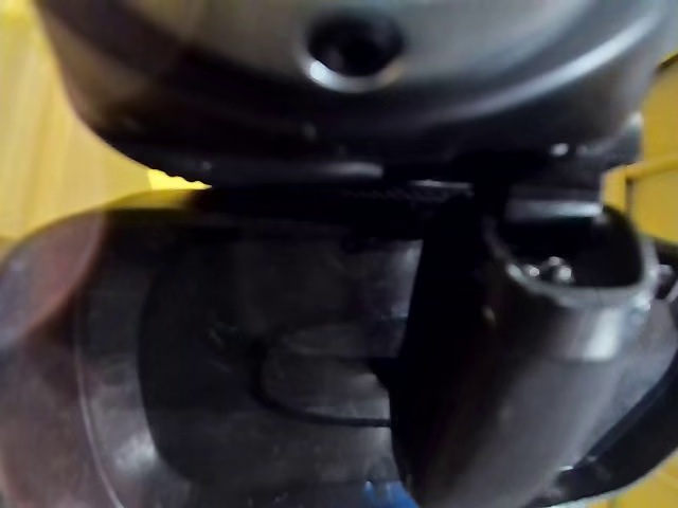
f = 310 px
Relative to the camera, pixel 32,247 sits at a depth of eight centimetres.
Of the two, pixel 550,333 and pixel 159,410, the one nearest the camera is pixel 550,333.
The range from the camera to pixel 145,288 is nine centimetres.
